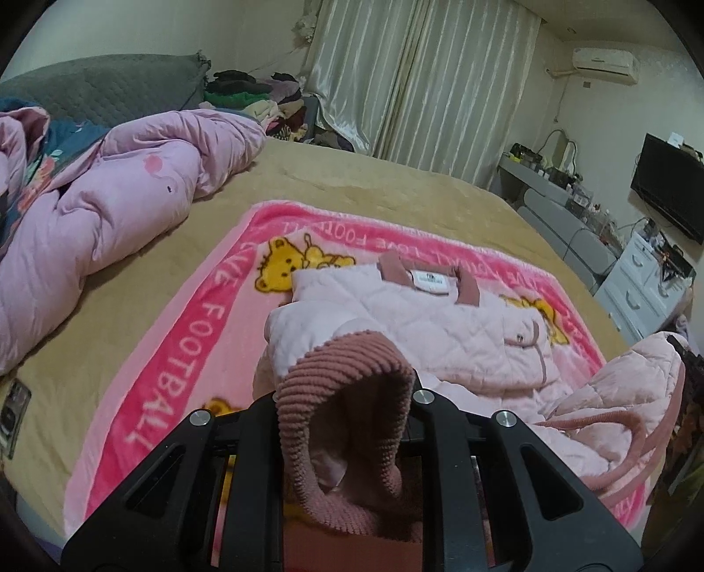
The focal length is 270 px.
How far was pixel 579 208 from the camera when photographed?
1642 mm

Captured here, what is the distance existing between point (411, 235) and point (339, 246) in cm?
22.7

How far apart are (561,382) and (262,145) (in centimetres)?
123.4

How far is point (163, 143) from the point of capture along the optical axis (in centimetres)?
54.3

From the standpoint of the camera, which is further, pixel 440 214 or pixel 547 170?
pixel 547 170

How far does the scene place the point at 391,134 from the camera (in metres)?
2.340

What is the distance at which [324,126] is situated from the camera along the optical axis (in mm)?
2244

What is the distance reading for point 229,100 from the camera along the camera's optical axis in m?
1.336

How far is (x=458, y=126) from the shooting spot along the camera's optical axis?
89.05 inches

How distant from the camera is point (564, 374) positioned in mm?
445

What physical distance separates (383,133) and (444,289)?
2.281 m

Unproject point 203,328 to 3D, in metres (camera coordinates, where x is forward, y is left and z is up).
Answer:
(0.396, 0.244, -0.078)

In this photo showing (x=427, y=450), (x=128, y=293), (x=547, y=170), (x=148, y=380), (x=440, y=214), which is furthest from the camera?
(x=547, y=170)

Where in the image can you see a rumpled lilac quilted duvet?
[110, 198]

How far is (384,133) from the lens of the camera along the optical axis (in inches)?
91.56

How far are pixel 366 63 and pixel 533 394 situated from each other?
2667 millimetres

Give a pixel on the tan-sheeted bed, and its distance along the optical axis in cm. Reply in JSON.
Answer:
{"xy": [352, 176], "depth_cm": 114.4}

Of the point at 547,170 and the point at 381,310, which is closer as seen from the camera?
the point at 381,310

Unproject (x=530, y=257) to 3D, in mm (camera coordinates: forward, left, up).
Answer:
(898, -705, 94)
